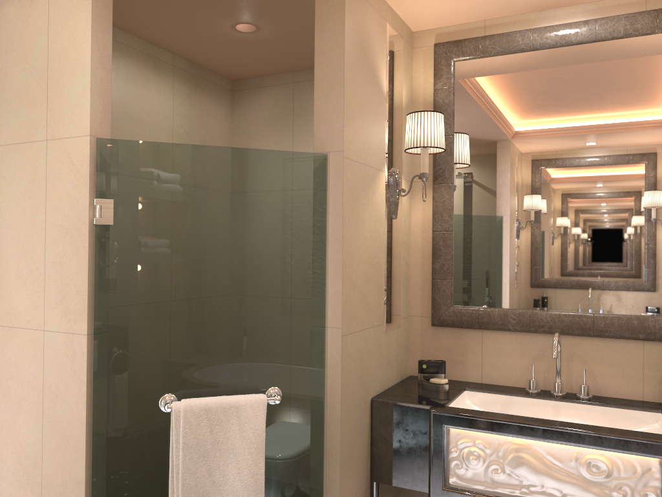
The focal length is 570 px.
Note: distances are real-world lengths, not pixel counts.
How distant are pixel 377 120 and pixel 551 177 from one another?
793 mm

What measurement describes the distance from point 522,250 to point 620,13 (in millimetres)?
1049

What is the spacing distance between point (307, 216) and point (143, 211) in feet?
4.82

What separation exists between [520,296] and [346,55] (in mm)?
1261

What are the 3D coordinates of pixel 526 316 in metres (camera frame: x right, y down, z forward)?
(0.84, 0.29, 2.47)

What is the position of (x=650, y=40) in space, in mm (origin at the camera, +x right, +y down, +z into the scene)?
(1275, -830, 2291)

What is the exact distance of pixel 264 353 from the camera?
16.0 ft

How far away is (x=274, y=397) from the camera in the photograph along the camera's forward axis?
1940 mm

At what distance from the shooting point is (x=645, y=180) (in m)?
2.29

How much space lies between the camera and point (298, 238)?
508 cm

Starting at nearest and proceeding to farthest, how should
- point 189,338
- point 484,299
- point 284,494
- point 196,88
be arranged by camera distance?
point 484,299 → point 196,88 → point 284,494 → point 189,338

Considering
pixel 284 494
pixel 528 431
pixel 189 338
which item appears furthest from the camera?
pixel 189 338

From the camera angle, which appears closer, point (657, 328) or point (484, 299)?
point (657, 328)

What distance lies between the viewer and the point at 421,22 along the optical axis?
2.64 meters

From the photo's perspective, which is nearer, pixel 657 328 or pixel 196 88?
pixel 657 328

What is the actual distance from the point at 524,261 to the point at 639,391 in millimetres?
682

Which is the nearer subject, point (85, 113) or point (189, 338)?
point (85, 113)

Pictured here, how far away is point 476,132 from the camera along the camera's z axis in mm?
2593

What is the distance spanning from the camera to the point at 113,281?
4.92 meters

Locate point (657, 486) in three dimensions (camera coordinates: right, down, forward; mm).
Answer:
(1043, 761, 1830)

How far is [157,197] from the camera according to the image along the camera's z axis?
5186mm

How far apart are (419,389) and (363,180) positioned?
927mm

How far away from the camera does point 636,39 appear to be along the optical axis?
7.58 feet
